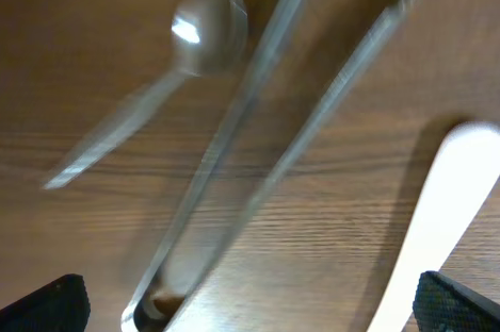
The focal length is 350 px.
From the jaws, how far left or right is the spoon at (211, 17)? My estimate is 17 millimeters left.
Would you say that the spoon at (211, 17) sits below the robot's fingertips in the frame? No.
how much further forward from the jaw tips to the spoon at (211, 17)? I'd say 88 millimeters.
